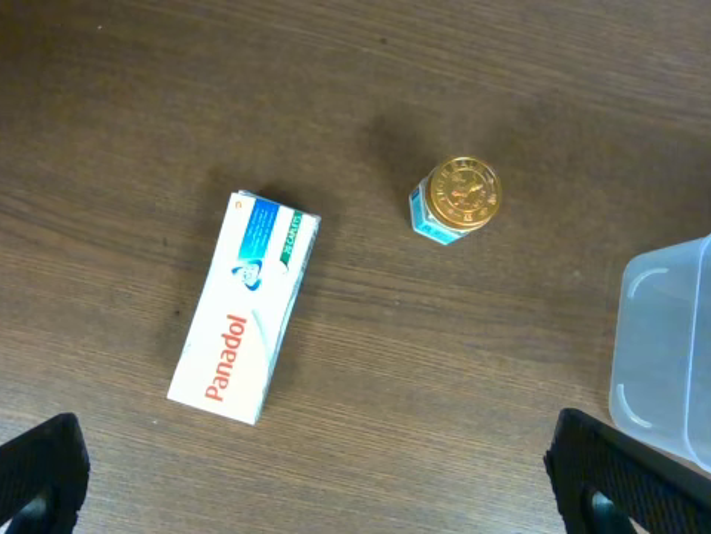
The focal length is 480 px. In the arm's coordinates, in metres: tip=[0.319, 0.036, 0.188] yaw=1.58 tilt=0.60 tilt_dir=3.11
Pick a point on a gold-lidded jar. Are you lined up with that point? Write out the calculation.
Gold-lidded jar: at (458, 195)
Where the gripper would land if it went straight down: (312, 370)
Gap right in the picture ≈ 0.077 m
Gap up in the picture ≈ 0.094 m
Picture right, in the arm's axes = (cos(yaw), sin(yaw)) = (cos(1.58), sin(1.58)) = (-0.009, 1.000)
Picture up, in the arm's axes = (-sin(yaw), cos(yaw)) = (-1.000, -0.009)
Move = gap right × picture right + gap up × picture up = 0.077 × (-0.009, 1.000) + 0.094 × (-1.000, -0.009) = (-0.095, 0.076) m
Target = tip + move = (0.319, 0.036) + (-0.095, 0.076) = (0.224, 0.112) m
Length of the move = √((-0.095)² + 0.076²) = 0.122 m
Lined up (within 0.02 m)? 0.122 ≥ 0.02, so no
